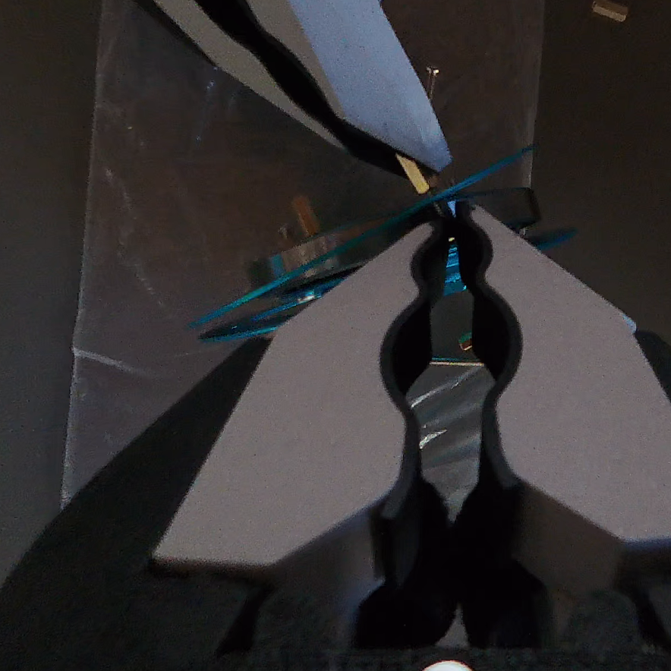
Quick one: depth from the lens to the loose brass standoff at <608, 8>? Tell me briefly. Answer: Somewhere near 23.2 centimetres.
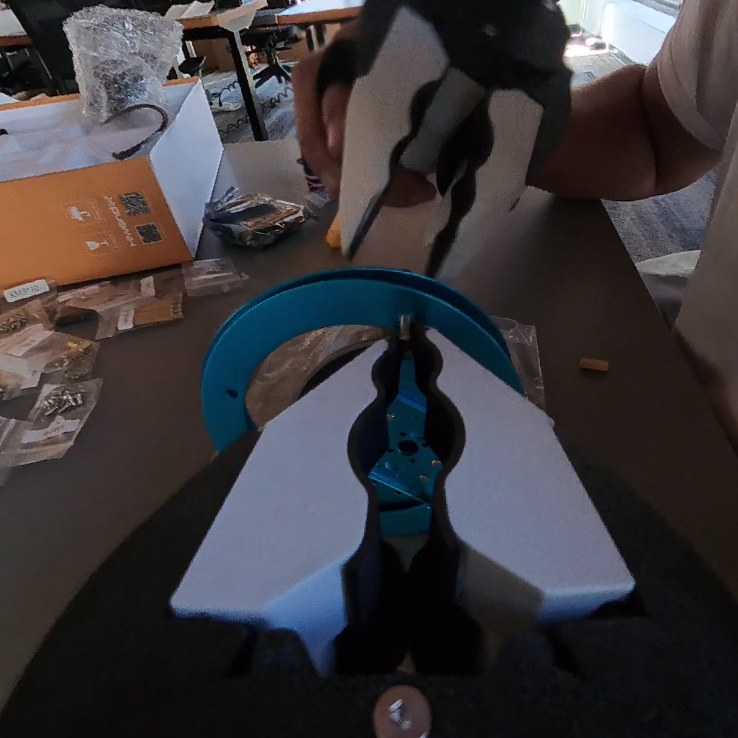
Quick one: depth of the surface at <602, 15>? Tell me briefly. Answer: Somewhere near 439.9 centimetres.
